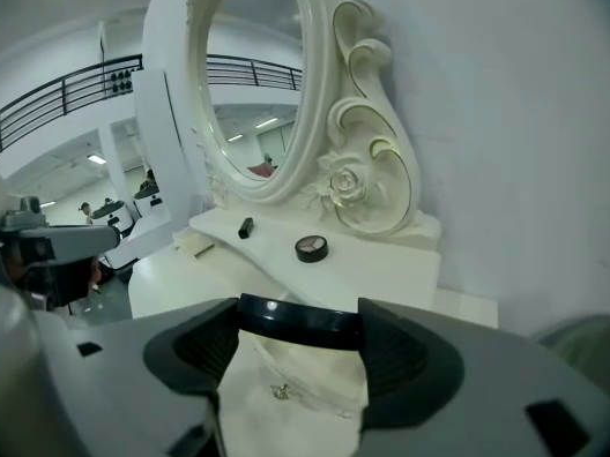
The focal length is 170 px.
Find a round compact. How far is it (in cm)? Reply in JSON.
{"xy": [310, 248], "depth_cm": 24.6}
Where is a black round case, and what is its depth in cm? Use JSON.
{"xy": [276, 317], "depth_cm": 7.6}
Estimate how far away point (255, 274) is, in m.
0.39
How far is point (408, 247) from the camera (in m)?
0.22
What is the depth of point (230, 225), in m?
0.46
